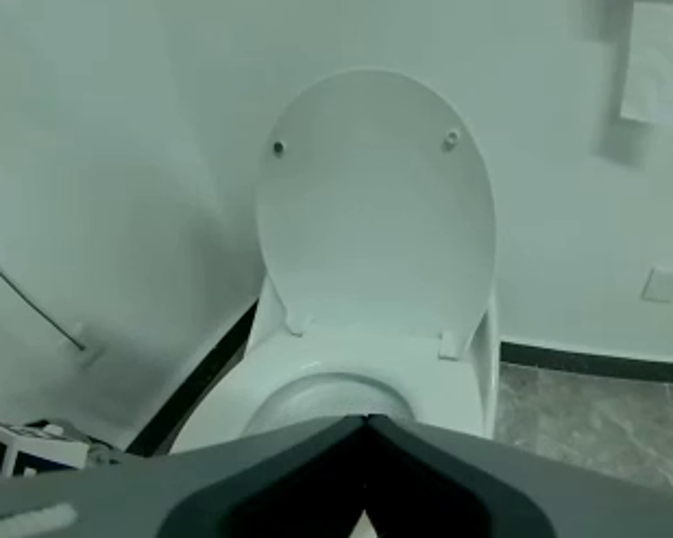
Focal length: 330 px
Say the depth of the spot at pixel column 358, row 282.
~525 mm.

For the log: distance between the spot at pixel column 508, row 188 and the spot at pixel column 652, row 138?
~308 mm.

What is the depth value of the spot at pixel column 597, row 384?
~751 mm.

Between the spot at pixel column 386, row 295 and the spot at pixel column 508, row 188, which is further from where the shot was taken?
The spot at pixel column 508, row 188.

How far does the spot at pixel column 436, row 86 lie from the point of view of this shot?
~587 mm.

